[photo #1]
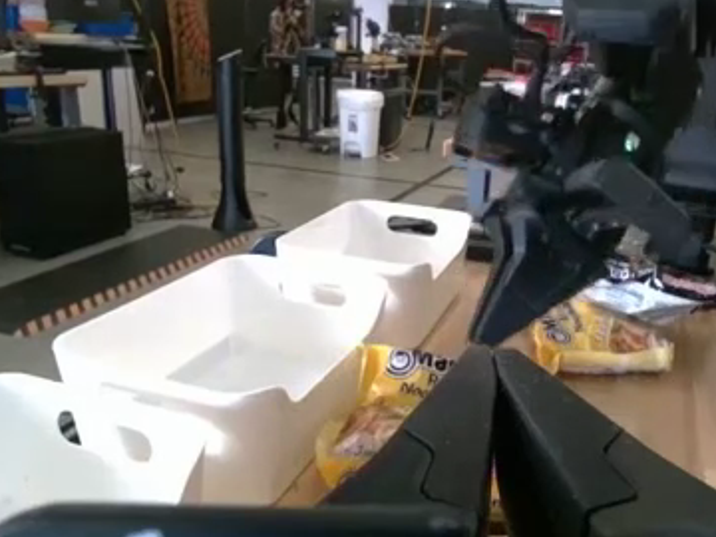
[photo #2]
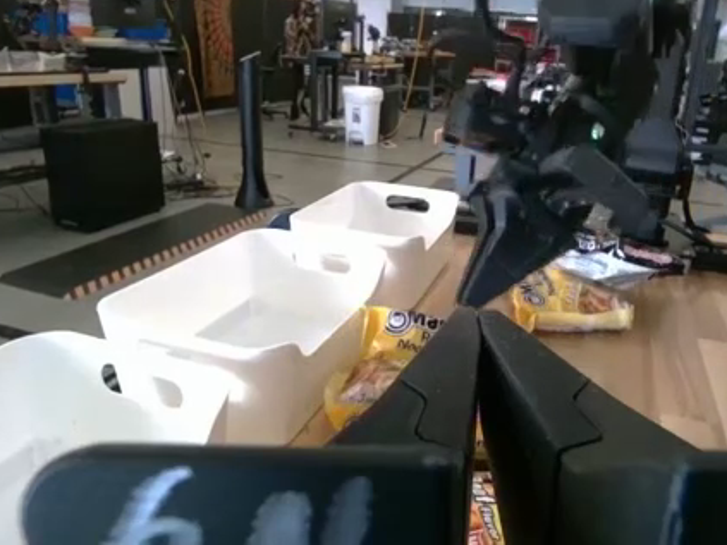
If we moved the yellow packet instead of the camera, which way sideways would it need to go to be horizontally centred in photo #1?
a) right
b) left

b

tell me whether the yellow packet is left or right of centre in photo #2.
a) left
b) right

b

